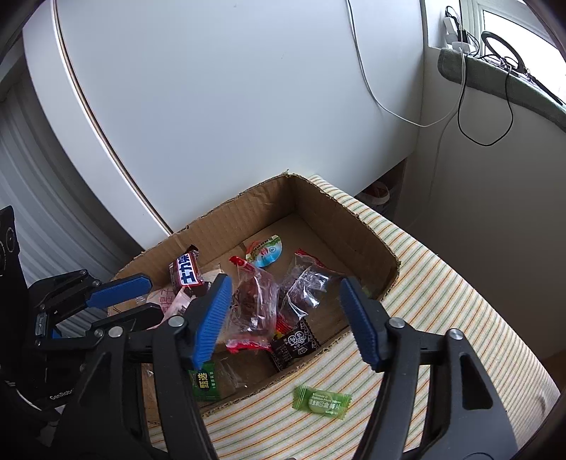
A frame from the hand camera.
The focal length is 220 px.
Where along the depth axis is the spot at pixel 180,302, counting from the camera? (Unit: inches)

Approximately 6 inches

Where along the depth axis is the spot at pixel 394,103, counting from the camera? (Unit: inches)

Approximately 14 inches

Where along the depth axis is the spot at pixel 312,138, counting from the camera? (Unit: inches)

Approximately 12 inches

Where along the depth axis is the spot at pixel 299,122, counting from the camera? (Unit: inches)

Approximately 11 inches

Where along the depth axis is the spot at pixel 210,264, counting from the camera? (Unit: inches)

Approximately 10 inches

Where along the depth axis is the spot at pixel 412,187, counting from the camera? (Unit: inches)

Approximately 24 inches

